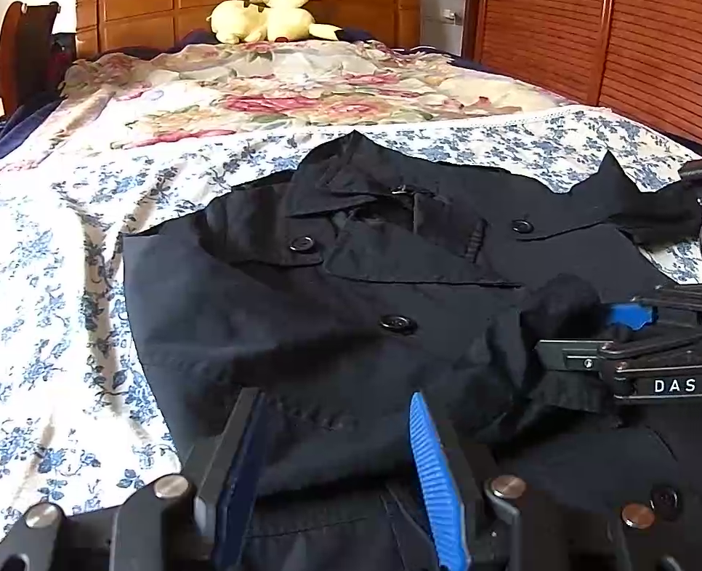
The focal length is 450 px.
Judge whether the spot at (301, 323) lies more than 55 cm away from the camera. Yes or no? no
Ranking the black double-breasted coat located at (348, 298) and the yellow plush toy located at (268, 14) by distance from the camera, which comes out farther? the yellow plush toy
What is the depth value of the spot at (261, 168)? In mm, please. 588 mm
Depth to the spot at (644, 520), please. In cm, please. 6.2 cm
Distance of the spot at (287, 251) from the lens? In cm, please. 40.2 cm
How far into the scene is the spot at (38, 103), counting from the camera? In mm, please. 952 mm
